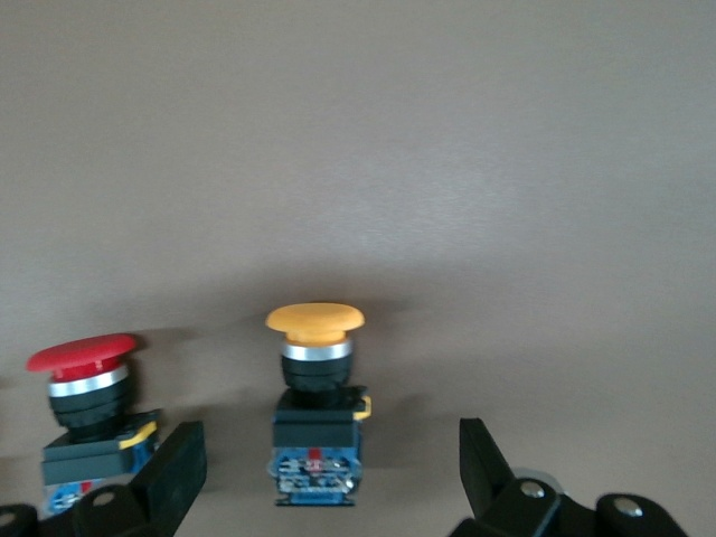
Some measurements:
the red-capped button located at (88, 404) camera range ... 18 cm
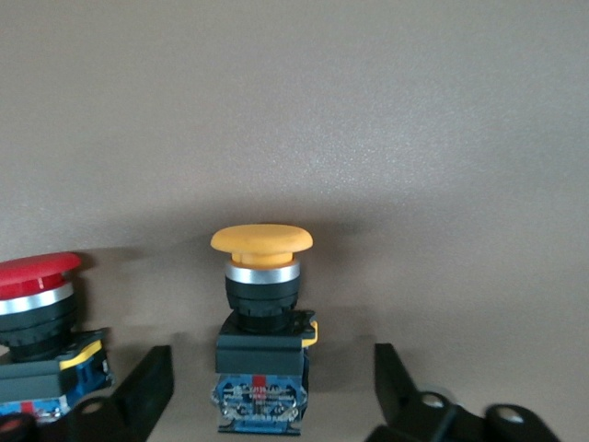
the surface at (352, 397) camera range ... 16 cm
